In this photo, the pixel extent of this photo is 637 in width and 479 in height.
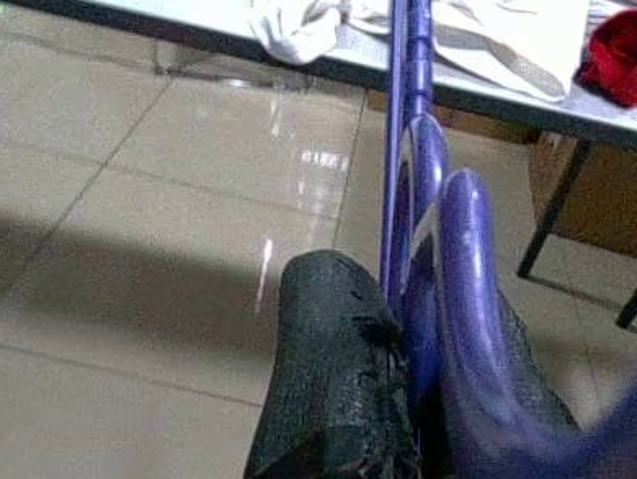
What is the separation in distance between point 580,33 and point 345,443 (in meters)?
0.51

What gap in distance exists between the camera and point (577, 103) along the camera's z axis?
0.48 meters

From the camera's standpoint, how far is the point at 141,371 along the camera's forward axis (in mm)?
1082

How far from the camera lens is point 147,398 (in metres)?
1.05

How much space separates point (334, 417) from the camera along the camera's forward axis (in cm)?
6.6

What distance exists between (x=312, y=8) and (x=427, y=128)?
396 millimetres

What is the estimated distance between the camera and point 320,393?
67 mm

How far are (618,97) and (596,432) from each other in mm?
488

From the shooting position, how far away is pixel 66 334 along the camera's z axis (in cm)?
112.0

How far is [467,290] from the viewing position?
71 mm

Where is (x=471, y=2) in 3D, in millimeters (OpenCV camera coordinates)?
(113, -175, 485)

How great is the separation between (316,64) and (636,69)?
0.774 feet

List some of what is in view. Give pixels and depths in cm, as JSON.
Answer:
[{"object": "purple bar", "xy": [417, 180], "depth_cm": 10.2}]

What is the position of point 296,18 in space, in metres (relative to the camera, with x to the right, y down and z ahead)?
(-0.016, -0.153, 0.461)

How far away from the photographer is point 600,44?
0.50m
